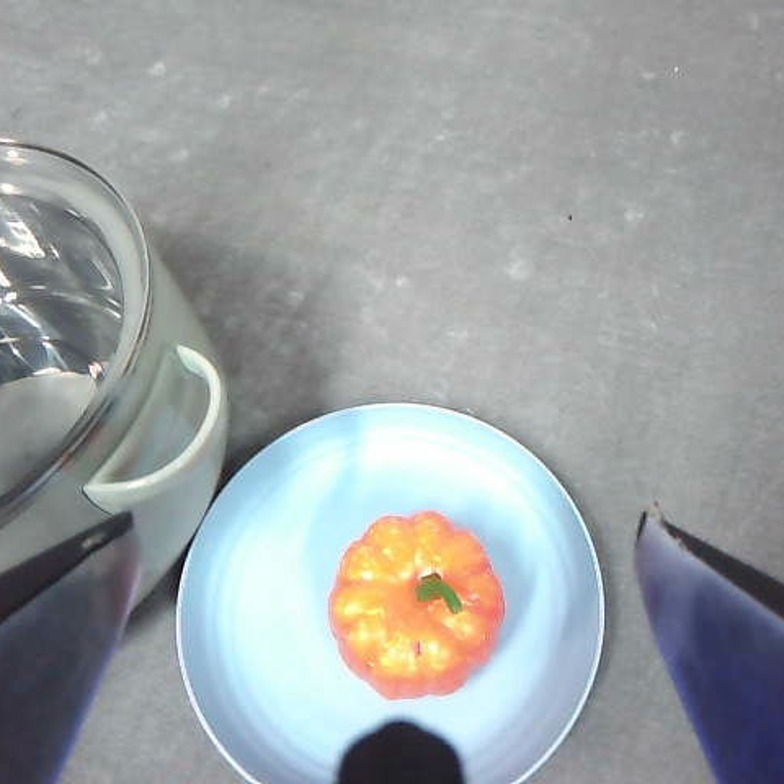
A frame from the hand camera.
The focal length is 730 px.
**Question:** How far is the lid from the closed-fingertip point along each camera axis (x right, y down, z forward)? Report x, y, z in cm, measured from the fingertips.
**Answer:** (-19.9, -9.2, 24.7)

**Question:** Provide the 3D position vector of the orange pumpkin in the camera's frame, axes x right, y down, z forward, in cm.
**Answer:** (1.2, 9.0, 30.9)

